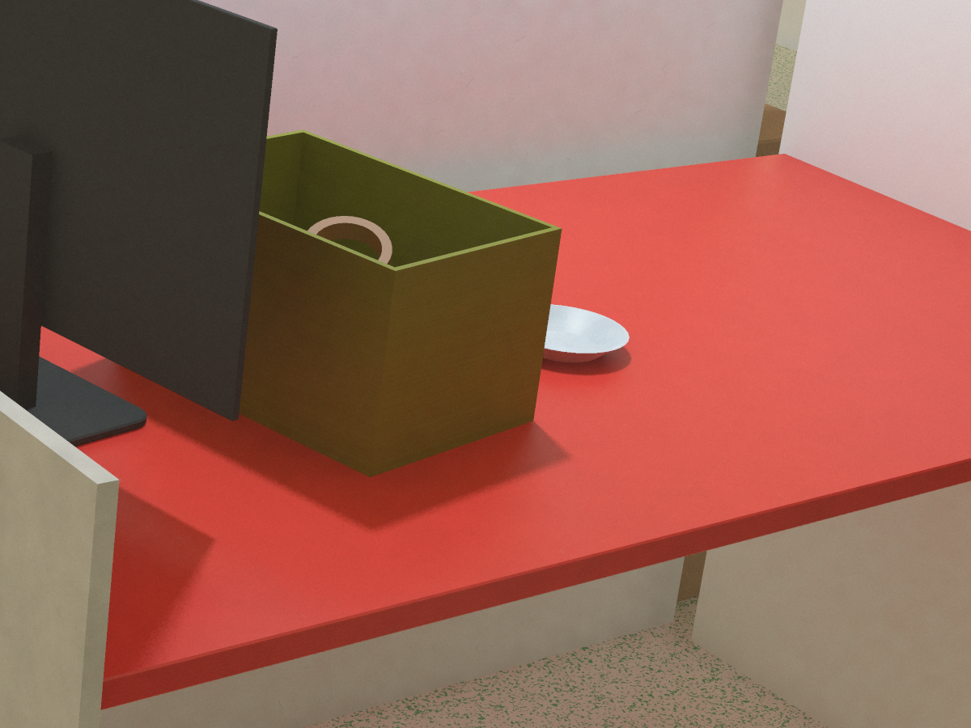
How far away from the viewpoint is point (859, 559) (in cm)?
373.6

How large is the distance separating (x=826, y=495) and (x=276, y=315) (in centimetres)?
60.2

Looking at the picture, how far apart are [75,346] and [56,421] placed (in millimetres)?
232

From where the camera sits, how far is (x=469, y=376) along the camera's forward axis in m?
2.483

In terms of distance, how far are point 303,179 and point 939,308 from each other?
898 millimetres

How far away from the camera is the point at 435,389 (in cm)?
244.5

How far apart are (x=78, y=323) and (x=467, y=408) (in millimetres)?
411

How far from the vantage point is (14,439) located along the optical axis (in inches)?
77.64

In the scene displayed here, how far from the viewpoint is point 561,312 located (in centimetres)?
287.6

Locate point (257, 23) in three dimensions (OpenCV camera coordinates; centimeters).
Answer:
(-20.1, -30.1, 212.8)

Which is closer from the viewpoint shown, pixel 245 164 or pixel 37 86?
pixel 245 164

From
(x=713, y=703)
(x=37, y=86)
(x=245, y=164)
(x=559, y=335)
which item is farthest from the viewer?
(x=713, y=703)

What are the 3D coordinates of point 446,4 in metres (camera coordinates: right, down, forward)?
(-0.054, -0.491, 3.293)

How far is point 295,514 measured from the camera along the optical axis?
230.8cm

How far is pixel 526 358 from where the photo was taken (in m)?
2.551

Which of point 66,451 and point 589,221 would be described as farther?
point 589,221

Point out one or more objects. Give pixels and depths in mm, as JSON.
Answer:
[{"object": "plate", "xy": [581, 335], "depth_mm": 2854}]

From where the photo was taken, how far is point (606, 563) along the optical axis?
2326 mm
